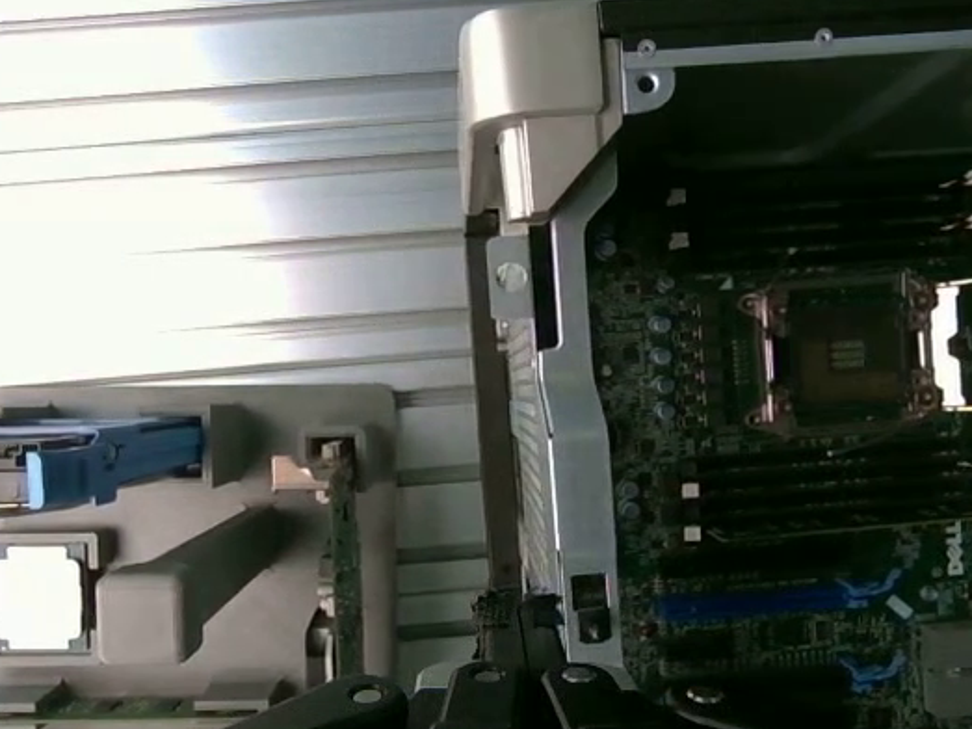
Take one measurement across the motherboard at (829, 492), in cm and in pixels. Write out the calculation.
Real size ≈ 26.0 cm
Endpoints: (829, 168), (829, 702)
Size in pixels = 702 − 168 = 534 px
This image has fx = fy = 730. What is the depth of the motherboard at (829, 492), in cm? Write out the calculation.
Depth = focal length × real size / size in pixels = 730 × 26.0 / 534 = 35.5 cm
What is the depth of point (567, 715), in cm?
10.0
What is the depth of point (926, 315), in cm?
34.8
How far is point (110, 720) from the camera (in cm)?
34.0
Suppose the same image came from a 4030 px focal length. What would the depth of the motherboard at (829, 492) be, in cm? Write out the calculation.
Depth = focal length × real size / size in pixels = 4030 × 26.0 / 534 = 196.2 cm
